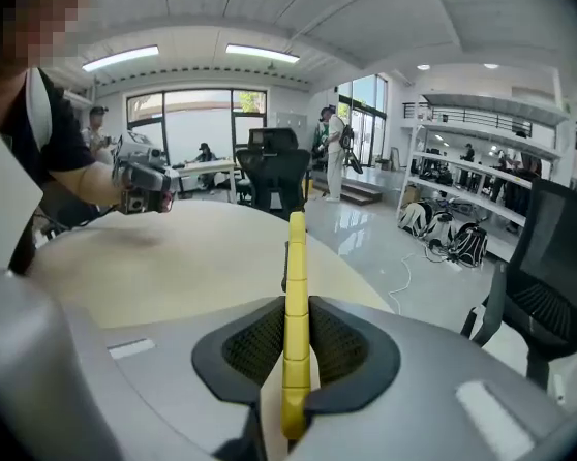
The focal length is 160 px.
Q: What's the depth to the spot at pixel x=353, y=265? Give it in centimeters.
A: ~129.1 cm
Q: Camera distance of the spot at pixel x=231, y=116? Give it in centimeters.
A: ~333.7 cm
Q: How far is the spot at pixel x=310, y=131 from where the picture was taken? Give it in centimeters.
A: ~420.0 cm
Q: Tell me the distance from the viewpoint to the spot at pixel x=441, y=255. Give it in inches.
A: ~49.1 in
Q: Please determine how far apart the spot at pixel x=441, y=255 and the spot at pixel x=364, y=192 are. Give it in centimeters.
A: ~183.5 cm
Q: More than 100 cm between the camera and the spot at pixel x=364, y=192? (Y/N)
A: Y
